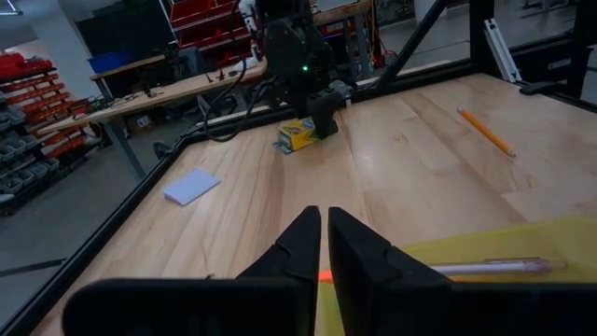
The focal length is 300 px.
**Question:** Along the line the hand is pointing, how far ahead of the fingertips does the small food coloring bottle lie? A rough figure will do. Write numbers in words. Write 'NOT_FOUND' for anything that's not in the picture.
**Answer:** NOT_FOUND

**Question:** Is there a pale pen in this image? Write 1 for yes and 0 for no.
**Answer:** 1

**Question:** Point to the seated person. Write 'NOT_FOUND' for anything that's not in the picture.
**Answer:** NOT_FOUND

